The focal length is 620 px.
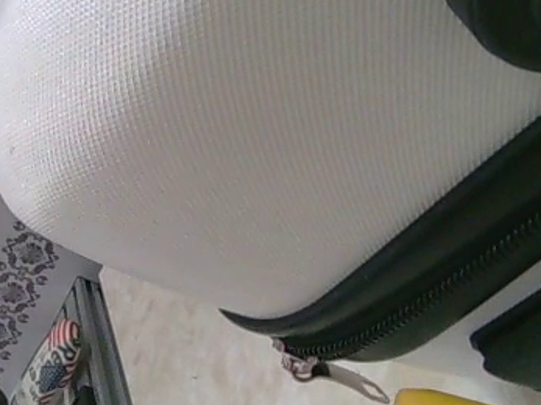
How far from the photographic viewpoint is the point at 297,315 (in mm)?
156

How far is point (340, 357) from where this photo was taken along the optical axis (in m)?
0.17

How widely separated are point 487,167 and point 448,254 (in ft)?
0.07

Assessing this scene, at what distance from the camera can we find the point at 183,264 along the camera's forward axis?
13.8 centimetres

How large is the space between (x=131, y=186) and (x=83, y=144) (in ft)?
0.04

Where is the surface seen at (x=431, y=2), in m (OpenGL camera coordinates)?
(0.025, 0.031, -0.098)

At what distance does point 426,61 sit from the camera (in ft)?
0.35

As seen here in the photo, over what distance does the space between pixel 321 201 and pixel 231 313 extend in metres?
0.06

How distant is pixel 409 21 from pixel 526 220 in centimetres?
5.1

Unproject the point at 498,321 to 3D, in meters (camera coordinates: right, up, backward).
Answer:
(0.059, -0.031, -0.171)

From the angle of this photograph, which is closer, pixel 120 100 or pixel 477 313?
pixel 120 100

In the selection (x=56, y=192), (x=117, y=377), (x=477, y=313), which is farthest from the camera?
(x=117, y=377)

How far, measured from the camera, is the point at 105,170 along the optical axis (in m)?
0.11

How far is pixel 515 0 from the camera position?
0.295 feet

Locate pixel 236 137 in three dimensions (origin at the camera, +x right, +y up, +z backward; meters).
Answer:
(-0.006, 0.012, -0.111)

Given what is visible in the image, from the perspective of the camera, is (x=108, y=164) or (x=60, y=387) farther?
(x=60, y=387)

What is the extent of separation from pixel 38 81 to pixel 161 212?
1.39 inches

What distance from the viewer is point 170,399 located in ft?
1.48

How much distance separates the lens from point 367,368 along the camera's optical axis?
30.5 centimetres

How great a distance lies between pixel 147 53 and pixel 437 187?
0.06m

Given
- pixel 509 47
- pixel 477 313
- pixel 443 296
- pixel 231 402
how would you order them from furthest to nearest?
1. pixel 231 402
2. pixel 477 313
3. pixel 443 296
4. pixel 509 47

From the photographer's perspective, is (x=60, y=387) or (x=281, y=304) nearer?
(x=281, y=304)

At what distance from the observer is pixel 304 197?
12.4 cm
